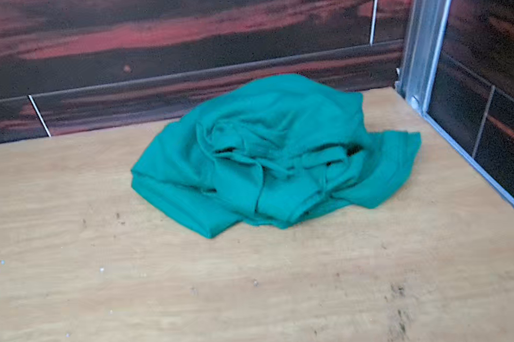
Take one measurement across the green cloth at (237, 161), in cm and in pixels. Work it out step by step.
True size ~ 20.6 cm
Opposite edges: (132, 185), (367, 132)
Size in pixels = sqrt((367 - 132)**2 + (185 - 132)**2) = 241 px
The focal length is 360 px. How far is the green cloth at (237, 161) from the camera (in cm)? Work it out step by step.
Depth = focal length * true size / size in pixels = 360 * 20.6 / 241 = 30.8 cm
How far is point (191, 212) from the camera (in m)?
0.30
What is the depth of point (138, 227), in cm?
31.2
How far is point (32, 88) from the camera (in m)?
0.46
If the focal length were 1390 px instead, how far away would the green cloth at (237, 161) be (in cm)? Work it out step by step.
Depth = focal length * true size / size in pixels = 1390 * 20.6 / 241 = 118.8 cm
